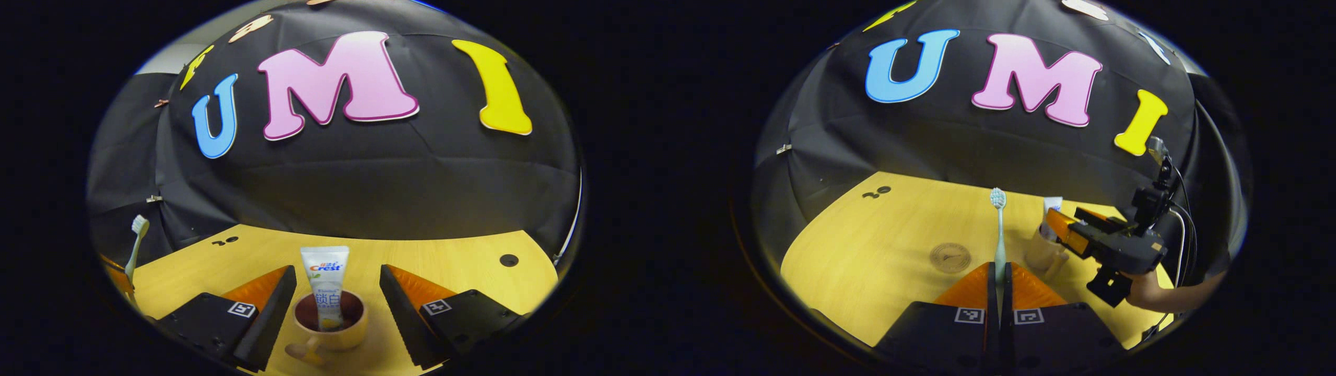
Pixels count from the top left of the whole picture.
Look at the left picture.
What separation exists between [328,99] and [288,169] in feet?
0.716

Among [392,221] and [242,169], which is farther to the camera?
[242,169]

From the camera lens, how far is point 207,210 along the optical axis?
668 mm

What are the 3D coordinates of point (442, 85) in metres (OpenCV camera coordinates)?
(0.218, -0.239, 0.230)

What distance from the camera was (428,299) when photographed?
0.070m

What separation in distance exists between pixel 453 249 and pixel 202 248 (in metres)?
0.773

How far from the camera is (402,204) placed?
0.359 metres

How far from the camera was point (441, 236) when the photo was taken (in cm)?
35.1

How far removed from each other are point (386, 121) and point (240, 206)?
0.597 metres

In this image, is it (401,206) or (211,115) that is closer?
(401,206)

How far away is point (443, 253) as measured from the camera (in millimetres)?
290

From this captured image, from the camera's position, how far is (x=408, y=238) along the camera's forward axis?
1.277 ft

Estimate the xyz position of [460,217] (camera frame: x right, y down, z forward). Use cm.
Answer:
(29.8, 7.3, 31.1)

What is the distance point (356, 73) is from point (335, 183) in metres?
0.290

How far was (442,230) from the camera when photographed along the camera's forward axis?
13.53 inches

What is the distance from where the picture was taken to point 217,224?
677mm

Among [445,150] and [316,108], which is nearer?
[445,150]
